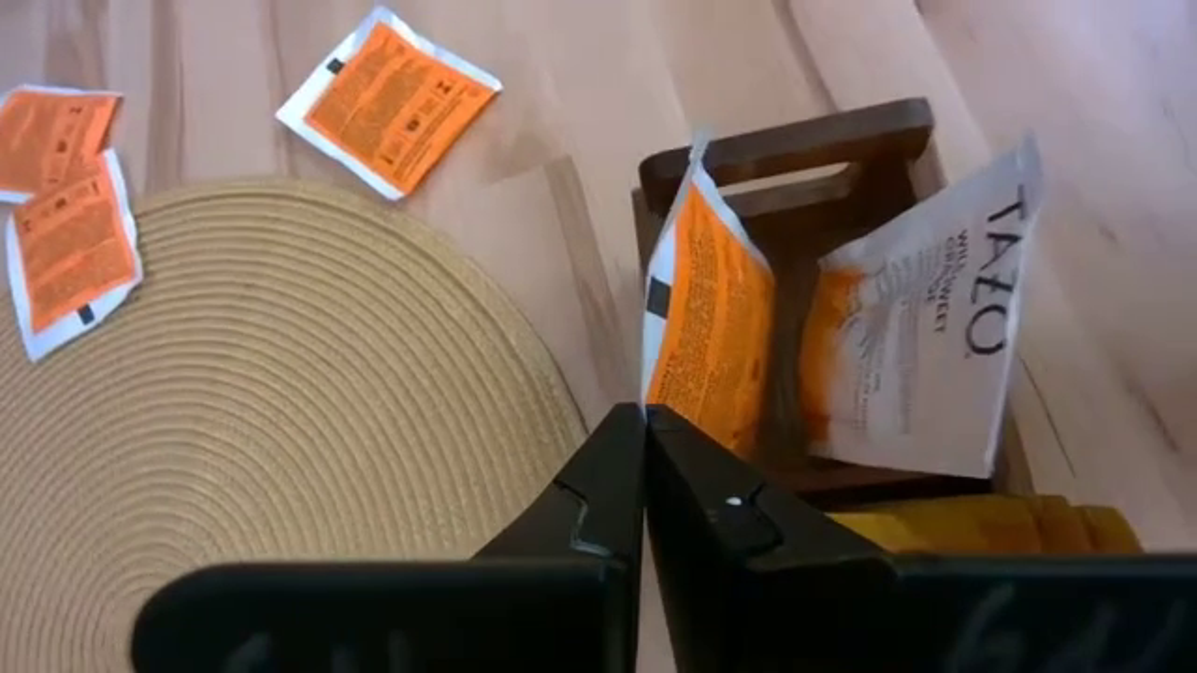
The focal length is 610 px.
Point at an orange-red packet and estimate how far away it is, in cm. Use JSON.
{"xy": [393, 96], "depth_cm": 25.5}
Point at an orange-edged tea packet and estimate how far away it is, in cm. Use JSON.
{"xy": [72, 227], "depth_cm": 28.0}
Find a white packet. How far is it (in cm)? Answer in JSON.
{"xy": [911, 320], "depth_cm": 13.6}
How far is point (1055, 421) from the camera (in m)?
0.172
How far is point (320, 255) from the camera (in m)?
0.248
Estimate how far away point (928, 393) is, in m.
0.126
